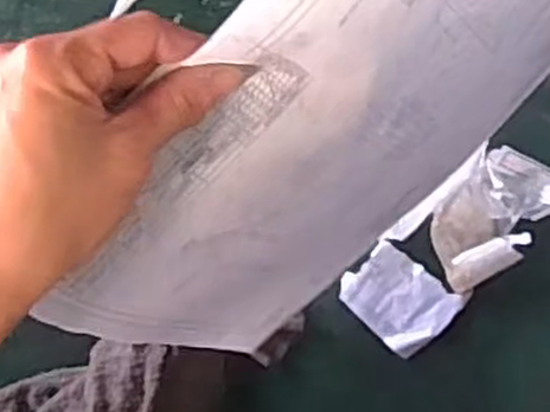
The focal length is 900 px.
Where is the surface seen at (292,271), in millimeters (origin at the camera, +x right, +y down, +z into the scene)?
(9, 33, 467)

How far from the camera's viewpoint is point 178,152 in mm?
353

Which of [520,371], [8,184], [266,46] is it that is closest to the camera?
[8,184]

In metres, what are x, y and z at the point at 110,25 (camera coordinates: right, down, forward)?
(-0.056, -0.062, 0.310)

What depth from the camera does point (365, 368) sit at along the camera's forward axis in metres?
0.617

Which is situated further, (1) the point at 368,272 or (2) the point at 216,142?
(1) the point at 368,272

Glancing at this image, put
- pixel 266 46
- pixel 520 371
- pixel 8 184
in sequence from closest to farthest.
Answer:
pixel 8 184 < pixel 266 46 < pixel 520 371

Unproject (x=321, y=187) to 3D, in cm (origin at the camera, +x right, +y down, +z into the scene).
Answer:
(2.1, -0.8, 40.1)

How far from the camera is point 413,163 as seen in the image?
44.2 centimetres

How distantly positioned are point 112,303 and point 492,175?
30.4 centimetres

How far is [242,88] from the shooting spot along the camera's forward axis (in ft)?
1.135

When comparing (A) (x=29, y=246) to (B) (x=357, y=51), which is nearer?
(A) (x=29, y=246)

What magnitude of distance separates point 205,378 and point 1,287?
0.343 meters

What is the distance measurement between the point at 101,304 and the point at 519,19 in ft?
0.752

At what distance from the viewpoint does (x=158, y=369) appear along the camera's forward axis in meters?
0.602

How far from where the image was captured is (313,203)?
0.408 m

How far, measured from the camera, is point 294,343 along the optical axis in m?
0.619

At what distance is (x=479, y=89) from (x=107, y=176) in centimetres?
20.6

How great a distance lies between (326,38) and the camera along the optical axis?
0.334 meters

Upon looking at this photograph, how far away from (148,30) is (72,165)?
0.056 metres

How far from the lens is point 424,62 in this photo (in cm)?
37.4

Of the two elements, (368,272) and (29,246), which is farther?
(368,272)

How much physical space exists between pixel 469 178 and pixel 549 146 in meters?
0.059
